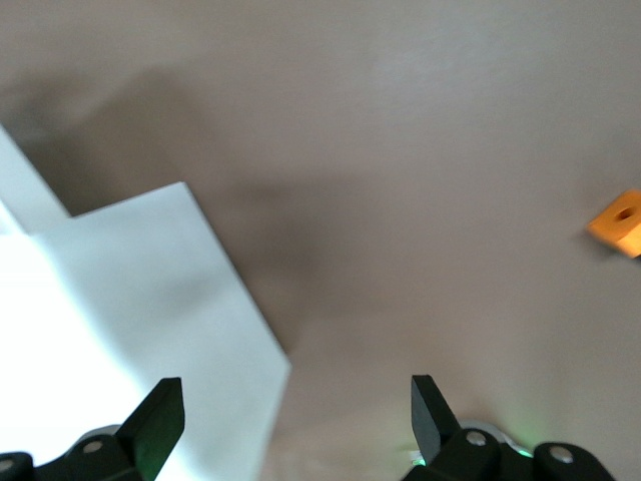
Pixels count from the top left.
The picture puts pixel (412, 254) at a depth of 23.3 inches.
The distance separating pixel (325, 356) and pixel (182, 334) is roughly 11.6 inches.
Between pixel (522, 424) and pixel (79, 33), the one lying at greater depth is pixel (522, 424).
